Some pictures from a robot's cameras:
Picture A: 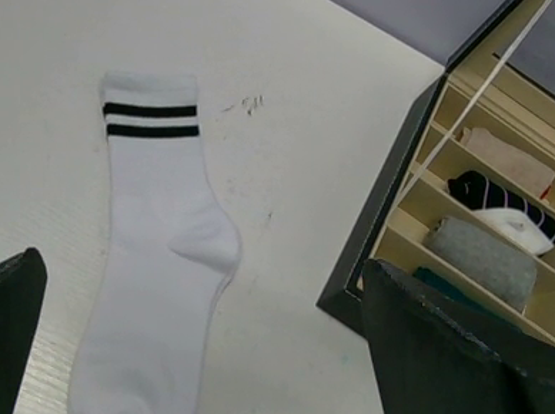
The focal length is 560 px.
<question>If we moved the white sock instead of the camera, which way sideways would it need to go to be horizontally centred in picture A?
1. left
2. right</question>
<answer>2</answer>
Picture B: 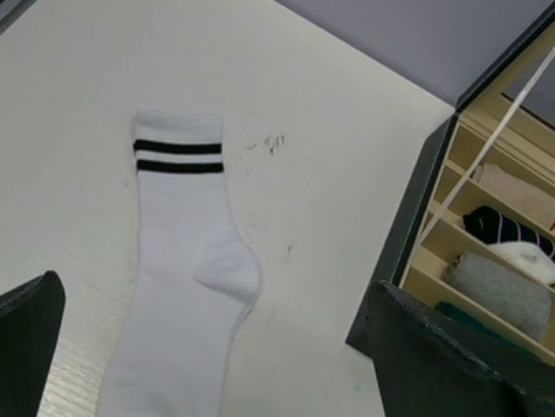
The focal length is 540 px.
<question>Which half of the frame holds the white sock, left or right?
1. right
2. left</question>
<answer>2</answer>
